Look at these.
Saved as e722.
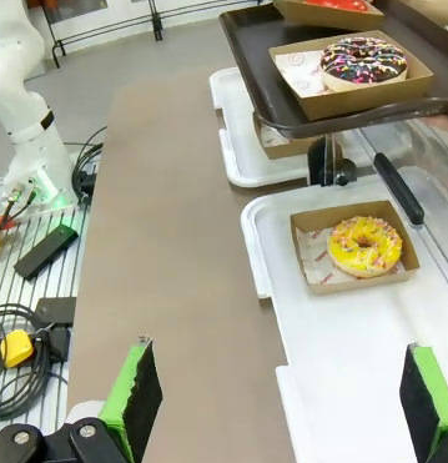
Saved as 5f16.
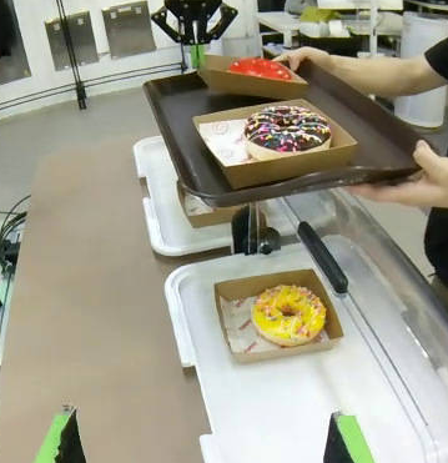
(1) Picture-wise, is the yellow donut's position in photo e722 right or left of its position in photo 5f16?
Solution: right
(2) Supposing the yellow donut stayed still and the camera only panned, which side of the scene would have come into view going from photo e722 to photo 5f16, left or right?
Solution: right
